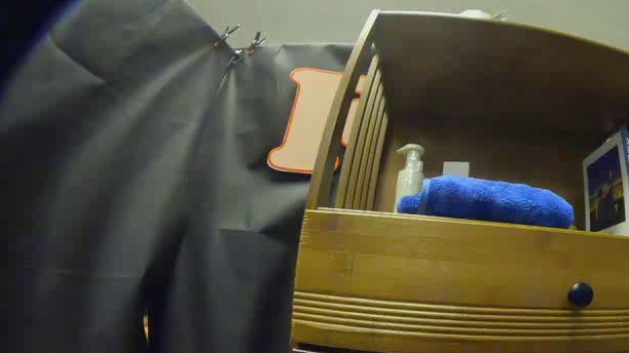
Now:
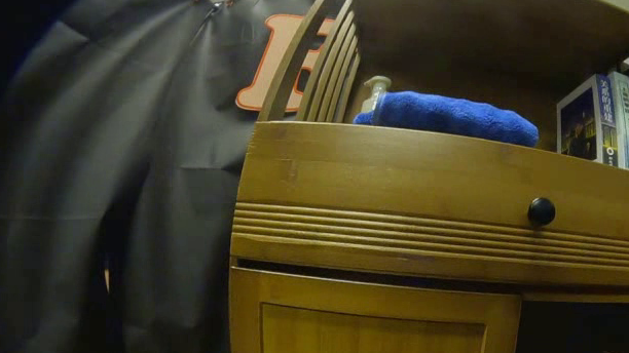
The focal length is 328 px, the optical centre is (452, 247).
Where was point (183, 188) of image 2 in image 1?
[221, 249]
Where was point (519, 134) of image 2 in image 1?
[556, 216]
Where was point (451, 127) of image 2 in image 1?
[494, 215]
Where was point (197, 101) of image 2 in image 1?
[229, 159]
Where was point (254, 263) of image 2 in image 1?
[316, 347]
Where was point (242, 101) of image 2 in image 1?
[274, 161]
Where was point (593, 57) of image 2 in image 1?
[614, 107]
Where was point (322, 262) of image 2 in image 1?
[382, 347]
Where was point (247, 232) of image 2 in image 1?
[309, 320]
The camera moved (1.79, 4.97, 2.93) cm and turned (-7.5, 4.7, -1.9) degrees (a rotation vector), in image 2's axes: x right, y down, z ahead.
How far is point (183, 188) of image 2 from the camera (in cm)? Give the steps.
Match in image 1: (221, 249)
Lens distortion: too large to triangulate
Depth ~ 48.6 cm
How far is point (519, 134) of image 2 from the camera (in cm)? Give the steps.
Match in image 1: (556, 216)
Lens distortion: too large to triangulate
Depth ~ 31.0 cm
